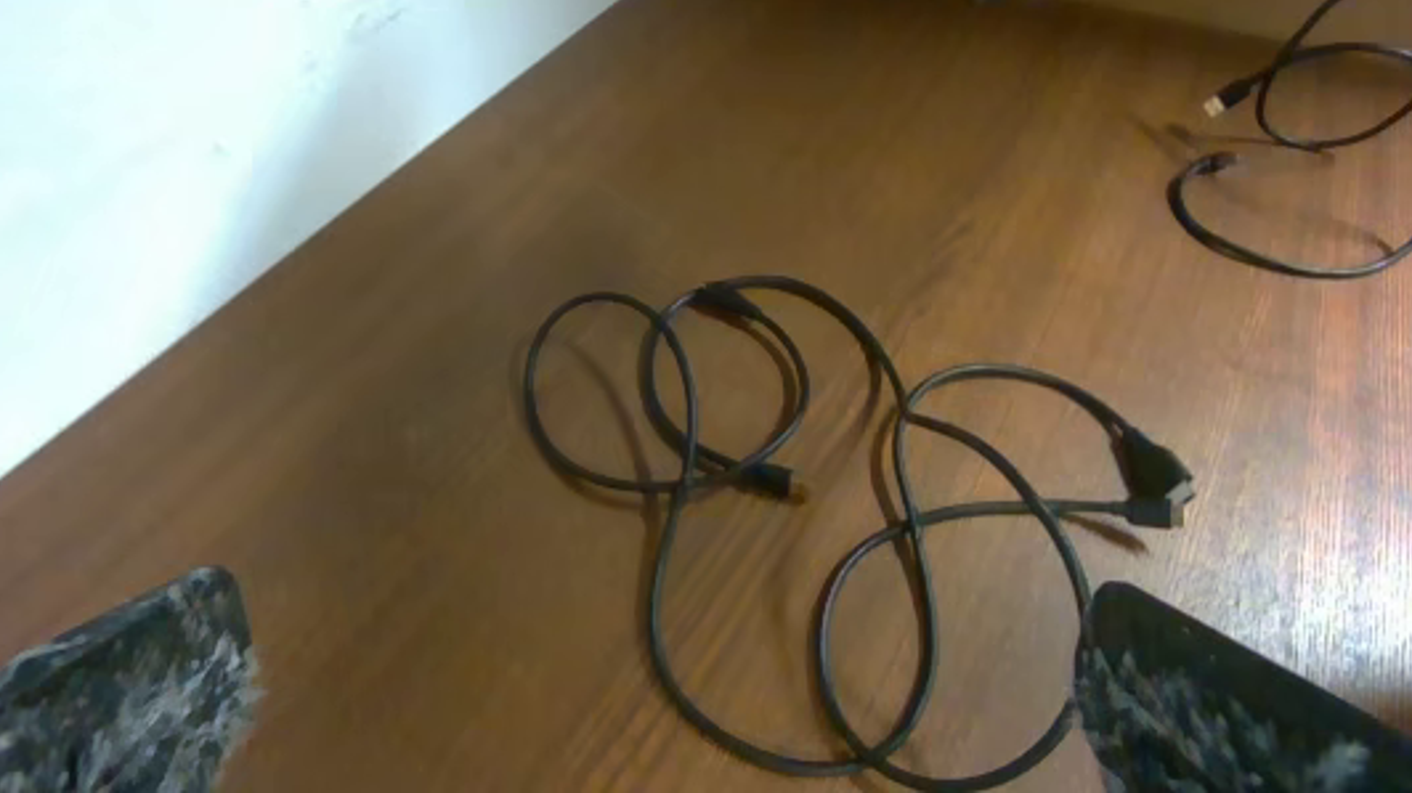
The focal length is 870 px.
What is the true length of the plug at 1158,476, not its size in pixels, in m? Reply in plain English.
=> The actual length of the plug at 1158,476 is close to 0.046 m.
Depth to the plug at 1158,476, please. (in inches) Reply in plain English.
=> The camera sees the plug at 1158,476 at a depth of 18.0 in.
